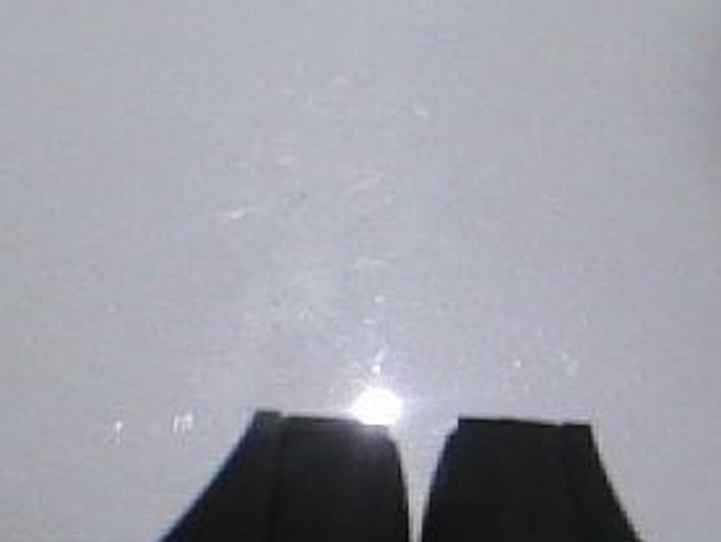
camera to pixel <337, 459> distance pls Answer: 0.106 meters
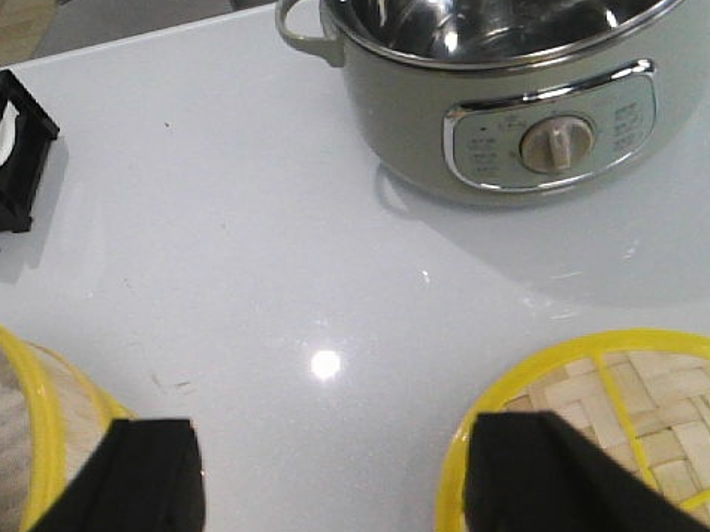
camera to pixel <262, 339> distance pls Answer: 0.508 meters
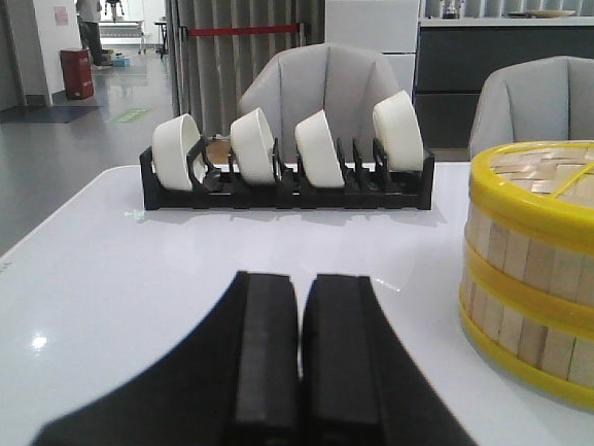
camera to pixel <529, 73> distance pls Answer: 1.071 meters
